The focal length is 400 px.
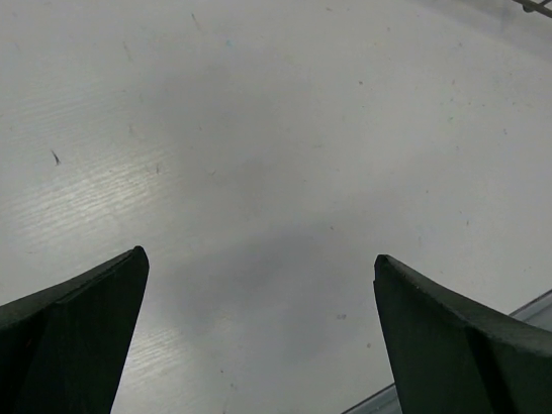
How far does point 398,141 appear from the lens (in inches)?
15.36

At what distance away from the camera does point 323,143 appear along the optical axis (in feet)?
1.219

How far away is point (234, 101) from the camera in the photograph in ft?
1.158

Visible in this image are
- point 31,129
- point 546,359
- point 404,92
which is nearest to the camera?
point 546,359

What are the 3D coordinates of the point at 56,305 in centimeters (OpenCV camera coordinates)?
(-5.1, 2.3, 9.0)

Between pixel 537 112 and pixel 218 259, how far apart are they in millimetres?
378

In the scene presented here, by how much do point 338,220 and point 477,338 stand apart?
299 mm

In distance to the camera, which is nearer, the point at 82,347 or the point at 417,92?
the point at 82,347

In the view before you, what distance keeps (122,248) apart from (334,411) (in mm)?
243

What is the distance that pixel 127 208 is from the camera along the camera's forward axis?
329mm

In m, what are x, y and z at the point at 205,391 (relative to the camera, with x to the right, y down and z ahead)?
(-0.061, 0.160, 0.339)

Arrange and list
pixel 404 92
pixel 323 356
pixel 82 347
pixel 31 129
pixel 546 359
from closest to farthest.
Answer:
pixel 546 359, pixel 82 347, pixel 31 129, pixel 323 356, pixel 404 92

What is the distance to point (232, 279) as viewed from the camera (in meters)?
0.347

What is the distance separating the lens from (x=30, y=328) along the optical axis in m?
0.080

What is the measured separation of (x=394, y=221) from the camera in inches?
15.20

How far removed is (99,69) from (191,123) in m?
0.086

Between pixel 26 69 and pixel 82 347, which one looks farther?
pixel 26 69

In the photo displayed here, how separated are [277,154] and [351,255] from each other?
11.8 cm

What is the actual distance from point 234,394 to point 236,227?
147mm

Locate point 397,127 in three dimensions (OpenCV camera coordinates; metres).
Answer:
(0.120, -0.078, 0.390)

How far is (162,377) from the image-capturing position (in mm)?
331

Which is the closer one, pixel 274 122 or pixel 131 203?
pixel 131 203

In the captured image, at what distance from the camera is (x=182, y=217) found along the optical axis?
33.9cm
